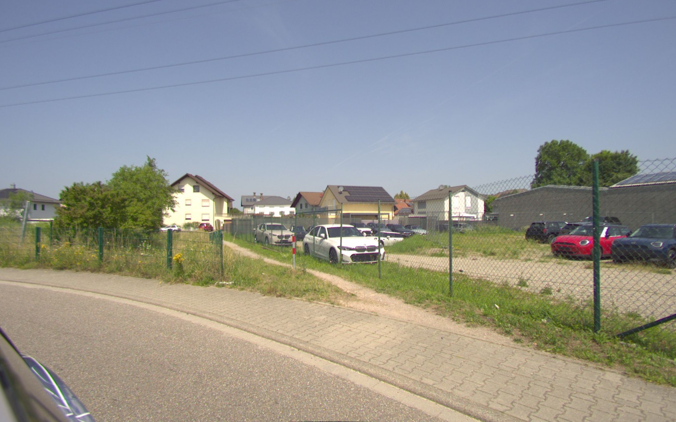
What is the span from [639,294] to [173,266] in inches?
426

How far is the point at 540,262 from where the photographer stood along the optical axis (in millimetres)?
13731

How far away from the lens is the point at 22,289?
7.15 meters

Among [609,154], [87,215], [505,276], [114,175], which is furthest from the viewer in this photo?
[609,154]

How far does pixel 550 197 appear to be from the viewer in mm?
39129

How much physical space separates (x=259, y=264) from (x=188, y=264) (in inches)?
199

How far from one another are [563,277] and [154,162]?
2219 inches

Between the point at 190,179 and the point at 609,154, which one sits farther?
the point at 609,154

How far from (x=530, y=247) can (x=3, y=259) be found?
2234cm

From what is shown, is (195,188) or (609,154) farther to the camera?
(609,154)

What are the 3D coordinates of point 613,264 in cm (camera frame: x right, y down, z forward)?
(1002, 190, 1255)

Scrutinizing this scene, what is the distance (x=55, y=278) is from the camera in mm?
8105

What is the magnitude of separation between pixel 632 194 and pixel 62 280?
135ft

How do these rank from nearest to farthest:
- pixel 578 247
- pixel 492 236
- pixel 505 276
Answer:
pixel 505 276 < pixel 578 247 < pixel 492 236

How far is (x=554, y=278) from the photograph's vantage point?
32.2 feet

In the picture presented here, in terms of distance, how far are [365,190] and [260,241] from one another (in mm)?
34605

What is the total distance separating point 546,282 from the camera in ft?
29.8

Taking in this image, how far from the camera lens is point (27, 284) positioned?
25.0ft

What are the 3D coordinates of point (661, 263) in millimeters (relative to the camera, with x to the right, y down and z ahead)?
(10459, 1666, 11174)

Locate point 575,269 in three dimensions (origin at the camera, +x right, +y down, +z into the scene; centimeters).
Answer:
(797, 192, 1152)

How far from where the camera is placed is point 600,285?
8.78 m

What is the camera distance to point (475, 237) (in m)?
28.2

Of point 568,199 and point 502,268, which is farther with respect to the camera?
point 568,199
